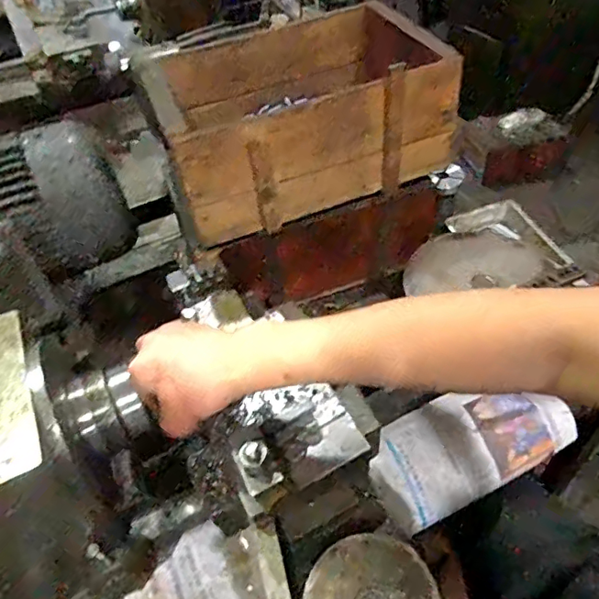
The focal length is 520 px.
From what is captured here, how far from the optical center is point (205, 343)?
39.3cm

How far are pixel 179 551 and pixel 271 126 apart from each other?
46.7 centimetres

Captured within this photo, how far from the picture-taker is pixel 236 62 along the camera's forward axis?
2.449 feet

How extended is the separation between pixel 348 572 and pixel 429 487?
9.12 inches

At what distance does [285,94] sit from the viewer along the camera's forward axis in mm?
789

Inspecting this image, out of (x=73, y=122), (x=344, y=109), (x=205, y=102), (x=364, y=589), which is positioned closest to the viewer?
(x=364, y=589)

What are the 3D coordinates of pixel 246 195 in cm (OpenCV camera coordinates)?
(-6.4, -12.4, 61.7)

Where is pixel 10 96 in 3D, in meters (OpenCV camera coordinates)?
(-0.688, -0.483, 1.225)

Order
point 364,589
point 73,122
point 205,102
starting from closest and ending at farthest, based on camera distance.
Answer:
point 364,589, point 205,102, point 73,122

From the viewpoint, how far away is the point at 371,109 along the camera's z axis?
1.967ft

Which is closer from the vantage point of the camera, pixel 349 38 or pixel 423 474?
pixel 423 474

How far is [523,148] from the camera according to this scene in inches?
31.36

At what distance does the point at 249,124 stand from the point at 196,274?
0.608 ft

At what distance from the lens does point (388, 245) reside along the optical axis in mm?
752

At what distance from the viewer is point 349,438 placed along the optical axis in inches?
17.55

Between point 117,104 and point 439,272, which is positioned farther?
point 117,104

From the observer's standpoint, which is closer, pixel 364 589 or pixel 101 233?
pixel 364 589

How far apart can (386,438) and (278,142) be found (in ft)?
1.197

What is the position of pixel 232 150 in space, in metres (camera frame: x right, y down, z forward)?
(-0.075, -0.167, 0.577)

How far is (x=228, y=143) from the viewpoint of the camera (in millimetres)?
571

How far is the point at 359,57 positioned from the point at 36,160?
0.494 meters

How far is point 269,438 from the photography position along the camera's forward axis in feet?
1.424

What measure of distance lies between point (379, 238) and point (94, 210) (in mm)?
389
